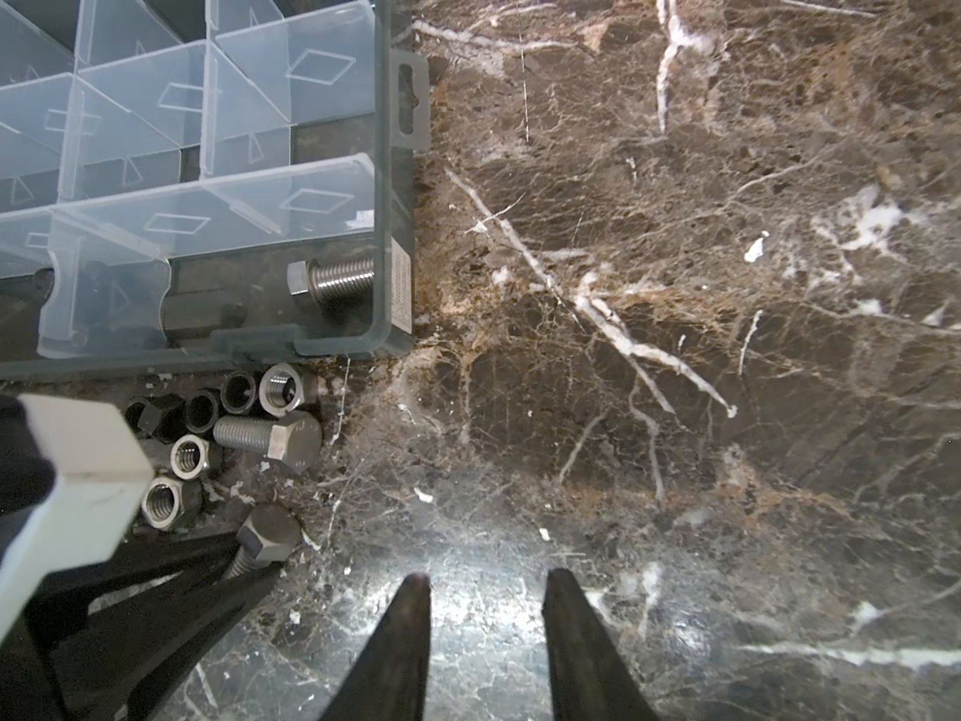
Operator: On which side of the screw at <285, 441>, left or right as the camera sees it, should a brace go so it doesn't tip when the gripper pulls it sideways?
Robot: Right
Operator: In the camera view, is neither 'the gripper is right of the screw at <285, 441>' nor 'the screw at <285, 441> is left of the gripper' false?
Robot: Yes
